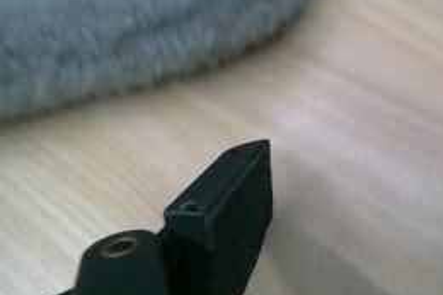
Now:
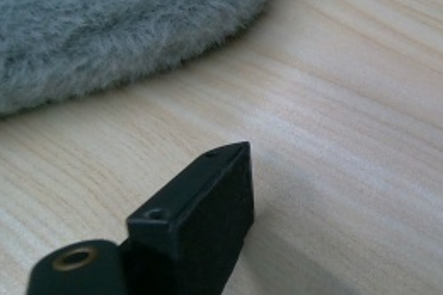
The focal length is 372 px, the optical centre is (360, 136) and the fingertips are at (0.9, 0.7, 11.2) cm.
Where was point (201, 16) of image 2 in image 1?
[245, 18]
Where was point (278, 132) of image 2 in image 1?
[306, 130]
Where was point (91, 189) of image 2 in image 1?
[133, 184]
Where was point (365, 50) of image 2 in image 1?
[397, 54]
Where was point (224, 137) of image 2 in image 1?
[256, 135]
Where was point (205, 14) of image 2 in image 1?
[249, 16]
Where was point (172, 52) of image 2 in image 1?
[214, 51]
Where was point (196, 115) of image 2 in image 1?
[234, 114]
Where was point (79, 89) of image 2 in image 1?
[122, 86]
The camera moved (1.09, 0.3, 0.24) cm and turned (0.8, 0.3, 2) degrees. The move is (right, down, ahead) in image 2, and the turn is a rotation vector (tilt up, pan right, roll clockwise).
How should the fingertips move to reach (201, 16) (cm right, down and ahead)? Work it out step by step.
In image 1: (245, 18)
Lens distortion: small
Without the rotation = (245, 18) rotated by (-0.8, -0.3, -2) degrees = (239, 28)
Disparity in x = 239 - 201 = 38 px
Pixels from centre = 239 - 360 = -121 px
Depth = (focal length * move right - pixels from centre * move ahead) / disparity = (372 * 1.09 - (-121) * 0.24) / 38 = (405.48 - (-29.04)) / 38 = 434.52 / 38 = 11.4 cm
Right of the camera = (x - centre x) * depth / focal length = (201 - 360) * 11.4 / 372 = -4.9 cm
Down from the camera = (y - centre y) * depth / focal length = (16 - 136) * 11.4 / 372 = -3.7 cm
From the fingertips = (right, down, depth) - fingertips = (-4.9, -3.7, 11.4) - (0.9, 0.7, 11.2) = (-5.8, -4.4, 0.2) cm
Is that point where the fingertips would close? no
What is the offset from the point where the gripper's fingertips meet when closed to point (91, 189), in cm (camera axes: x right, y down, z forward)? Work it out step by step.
In image 1: (133, 184)
Lens distortion: small
Without the rotation = (133, 184) rotated by (-0.8, -0.3, -2) degrees = (132, 197)
Disparity in x = 132 - 91 = 41 px
Pixels from centre = 132 - 360 = -228 px
Depth = (focal length * move right - pixels from centre * move ahead) / disparity = (372 * 1.09 - (-228) * 0.24) / 41 = (405.48 - (-54.72)) / 41 = 460.2 / 41 = 11.2 cm
Right of the camera = (x - centre x) * depth / focal length = (91 - 360) * 11.2 / 372 = -8.1 cm
Down from the camera = (y - centre y) * depth / focal length = (189 - 136) * 11.2 / 372 = 1.6 cm
From the fingertips = (right, down, depth) - fingertips = (-8.1, 1.6, 11.2) - (0.9, 0.7, 11.2) = (-9.0, 0.9, 0.0) cm
Is that point where the fingertips would close? no
